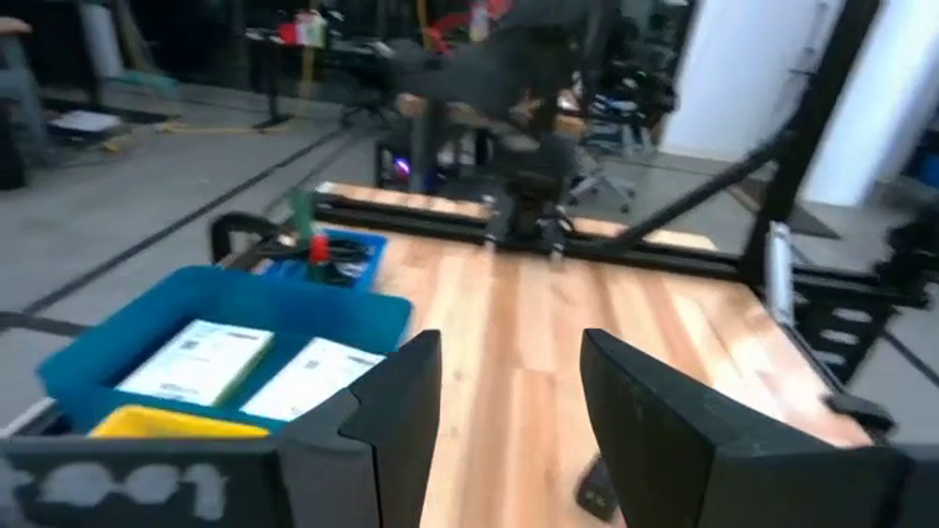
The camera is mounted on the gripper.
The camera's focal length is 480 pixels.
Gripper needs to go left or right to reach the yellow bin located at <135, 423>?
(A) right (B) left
B
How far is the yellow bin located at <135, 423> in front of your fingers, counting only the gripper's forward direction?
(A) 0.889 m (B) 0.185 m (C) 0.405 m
B
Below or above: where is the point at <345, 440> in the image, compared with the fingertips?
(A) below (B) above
A
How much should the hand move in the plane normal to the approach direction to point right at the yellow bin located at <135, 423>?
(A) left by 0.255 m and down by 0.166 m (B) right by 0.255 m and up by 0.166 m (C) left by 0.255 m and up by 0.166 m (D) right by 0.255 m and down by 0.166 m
A
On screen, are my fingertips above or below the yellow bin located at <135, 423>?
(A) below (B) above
B
